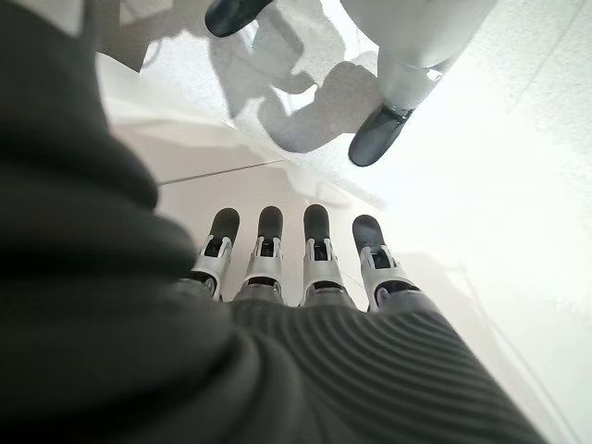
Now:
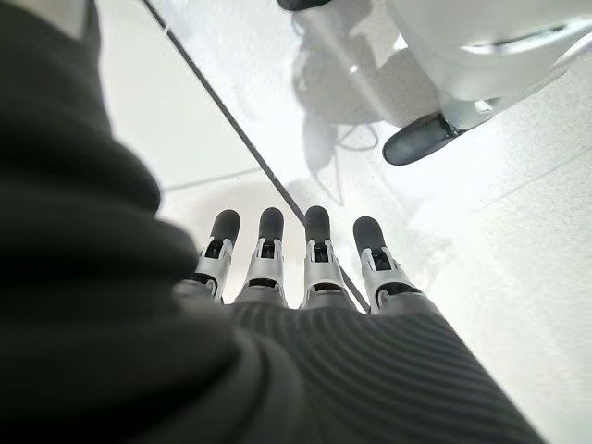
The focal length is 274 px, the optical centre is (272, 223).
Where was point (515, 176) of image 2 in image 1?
[531, 58]
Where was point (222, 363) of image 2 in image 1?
on the gripper
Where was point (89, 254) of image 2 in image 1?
on the gripper
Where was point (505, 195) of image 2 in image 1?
[532, 80]
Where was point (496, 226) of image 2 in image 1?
[539, 112]
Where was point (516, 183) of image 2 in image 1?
[536, 64]
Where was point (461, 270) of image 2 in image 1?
[528, 172]
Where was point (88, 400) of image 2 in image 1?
on the gripper
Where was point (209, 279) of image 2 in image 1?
on the gripper
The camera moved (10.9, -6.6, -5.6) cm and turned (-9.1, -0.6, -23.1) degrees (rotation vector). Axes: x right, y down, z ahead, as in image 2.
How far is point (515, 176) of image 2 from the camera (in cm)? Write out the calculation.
In image 1: (531, 58)
Lens distortion: too large to triangulate
Estimated depth ≈ 45.7 cm
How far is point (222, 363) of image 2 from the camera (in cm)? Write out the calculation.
In image 1: it moves with the camera, so can't triangulate
Estimated depth ≈ 5.3 cm
